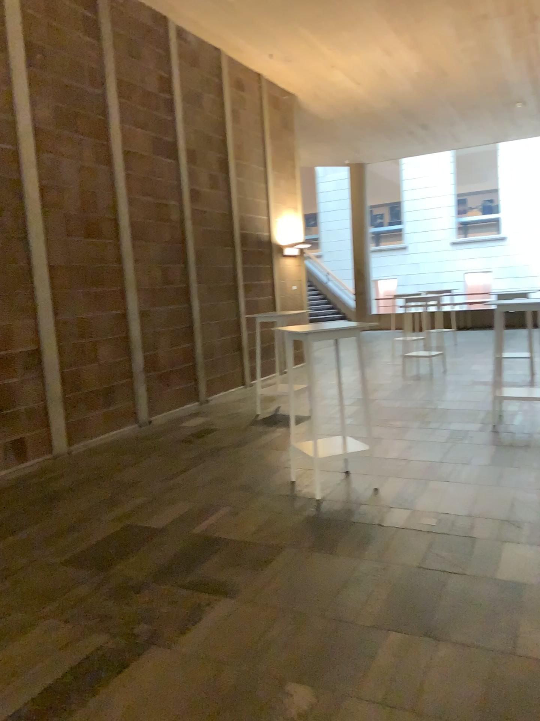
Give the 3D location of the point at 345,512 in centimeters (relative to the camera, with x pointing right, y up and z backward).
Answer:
(48, -98, -382)

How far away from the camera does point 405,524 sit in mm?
3592

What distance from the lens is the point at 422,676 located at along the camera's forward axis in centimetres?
223

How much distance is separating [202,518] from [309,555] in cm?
91

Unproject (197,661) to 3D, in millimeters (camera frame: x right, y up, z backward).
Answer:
(-298, -1217, -2400)

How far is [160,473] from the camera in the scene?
4.89m

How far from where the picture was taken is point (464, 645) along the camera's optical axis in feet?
7.85

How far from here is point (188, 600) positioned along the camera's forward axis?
9.47 ft

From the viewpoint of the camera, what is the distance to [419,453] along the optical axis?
4.79 meters

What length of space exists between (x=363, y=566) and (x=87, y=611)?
1.38 meters

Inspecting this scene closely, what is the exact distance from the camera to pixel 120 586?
306 cm

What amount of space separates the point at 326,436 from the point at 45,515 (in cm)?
210

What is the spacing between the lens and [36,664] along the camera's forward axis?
2.44 meters

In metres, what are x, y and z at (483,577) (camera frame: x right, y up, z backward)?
(1.04, -1.07, -2.91)

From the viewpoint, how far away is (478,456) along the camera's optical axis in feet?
15.2

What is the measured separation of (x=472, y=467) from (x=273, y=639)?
246 cm
